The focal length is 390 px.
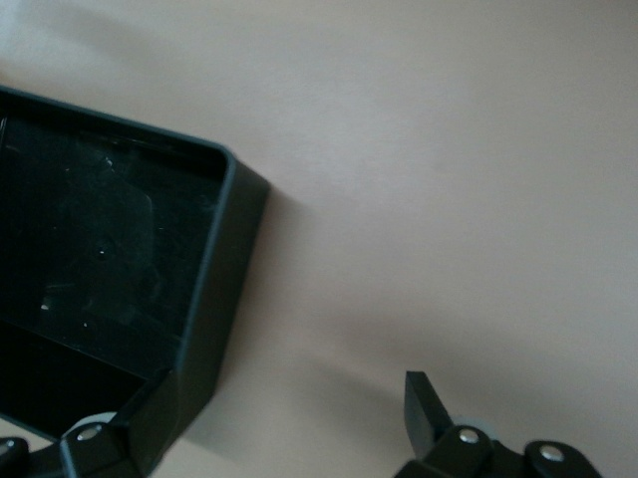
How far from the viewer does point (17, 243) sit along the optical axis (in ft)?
1.293

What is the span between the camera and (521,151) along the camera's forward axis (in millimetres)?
305

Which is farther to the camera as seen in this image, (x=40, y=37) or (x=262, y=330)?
(x=40, y=37)

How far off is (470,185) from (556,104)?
3.55 inches

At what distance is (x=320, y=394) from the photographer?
0.338 m

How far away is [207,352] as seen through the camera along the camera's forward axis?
0.303 m

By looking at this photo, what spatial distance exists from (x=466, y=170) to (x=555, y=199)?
0.072 m

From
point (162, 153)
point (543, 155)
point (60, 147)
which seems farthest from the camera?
point (60, 147)

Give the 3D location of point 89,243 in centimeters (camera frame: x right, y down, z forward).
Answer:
(-22.9, 0.3, 37.7)

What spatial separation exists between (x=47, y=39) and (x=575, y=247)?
53.6 centimetres

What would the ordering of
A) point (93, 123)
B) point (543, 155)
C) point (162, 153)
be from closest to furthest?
point (543, 155) < point (93, 123) < point (162, 153)

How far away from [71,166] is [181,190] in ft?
0.413

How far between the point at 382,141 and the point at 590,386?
25.4cm

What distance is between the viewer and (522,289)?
1.000 feet

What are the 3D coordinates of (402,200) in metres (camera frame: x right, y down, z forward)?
(0.068, -0.033, 0.324)

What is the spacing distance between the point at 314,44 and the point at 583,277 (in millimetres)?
294

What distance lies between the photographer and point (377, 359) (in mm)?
328

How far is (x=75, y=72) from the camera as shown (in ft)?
1.277

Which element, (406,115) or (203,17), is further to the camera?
(203,17)

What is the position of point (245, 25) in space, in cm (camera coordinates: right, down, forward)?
(-7.0, -19.8, 35.2)

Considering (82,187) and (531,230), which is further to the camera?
(82,187)

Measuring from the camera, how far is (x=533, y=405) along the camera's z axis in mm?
303

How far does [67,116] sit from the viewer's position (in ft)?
1.044
